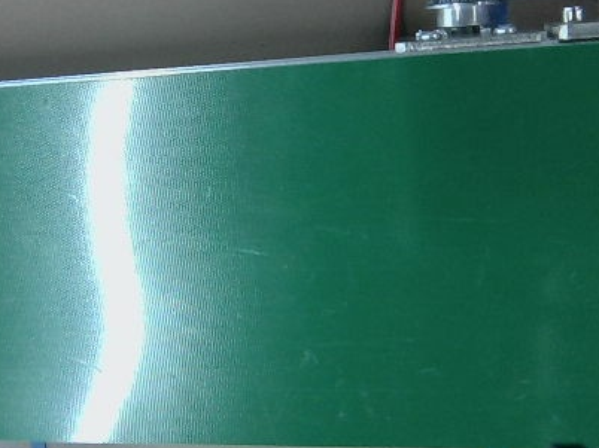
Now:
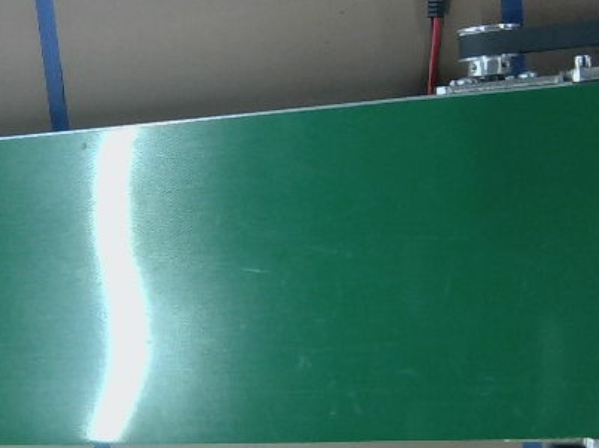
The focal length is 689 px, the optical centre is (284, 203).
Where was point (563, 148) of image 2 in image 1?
[543, 120]
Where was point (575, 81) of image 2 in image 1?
[562, 39]
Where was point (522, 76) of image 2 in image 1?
[498, 31]
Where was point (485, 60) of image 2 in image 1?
[457, 8]
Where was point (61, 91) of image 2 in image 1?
out of view
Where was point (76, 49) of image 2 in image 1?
out of view
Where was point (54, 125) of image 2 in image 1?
out of view
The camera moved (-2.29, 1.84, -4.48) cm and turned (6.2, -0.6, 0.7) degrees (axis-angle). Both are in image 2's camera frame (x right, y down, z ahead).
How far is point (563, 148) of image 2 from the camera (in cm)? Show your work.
Same point in image 1: (543, 120)
Lens distortion: small
Without the rotation = (543, 120) rotated by (-6.2, 0.6, -0.7) degrees = (549, 192)
Parallax in y = 192 - 148 = 44 px
Pixels from centre = 192 - 203 = -11 px
Depth = (focal length * move down - pixels from centre * move ahead) / parallax = (689 * 1.84 - (-11) * (-4.48)) / 44 = (1267.76 - 49.28) / 44 = 1218.48 / 44 = 27.7 cm
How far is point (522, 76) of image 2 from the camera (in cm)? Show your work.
Same point in image 1: (498, 31)
Lens distortion: small
Without the rotation = (498, 31) rotated by (-6.2, 0.6, -0.7) degrees = (500, 105)
Parallax in y = 105 - 76 = 29 px
Pixels from centre = 105 - 203 = -98 px
Depth = (focal length * move down - pixels from centre * move ahead) / parallax = (689 * 1.84 - (-98) * (-4.48)) / 29 = (1267.76 - 439.04) / 29 = 828.72 / 29 = 28.6 cm
